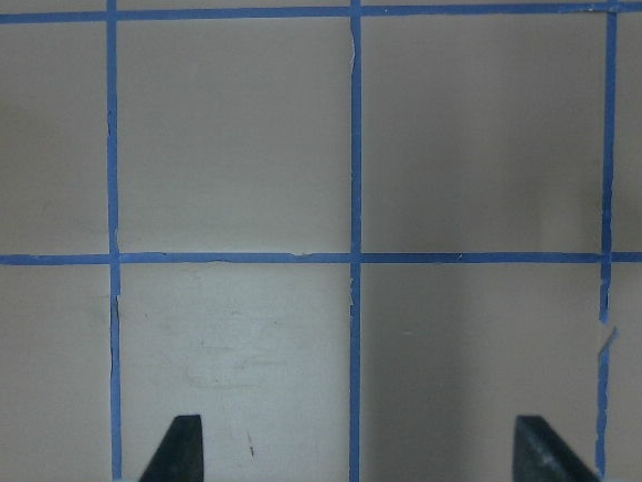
Question: How far from the camera would you say the surface at (326, 144) is? (Unit: centimeters)
Answer: 50.0

Question: What's the as-the-crow-flies distance from the surface at (307, 114) to the surface at (326, 144)? (Unit: centimeters)
Answer: 3.4

Question: What is the direct line distance between the surface at (118, 41) and the surface at (559, 344)? (Unit: centimeters)
Answer: 52.3

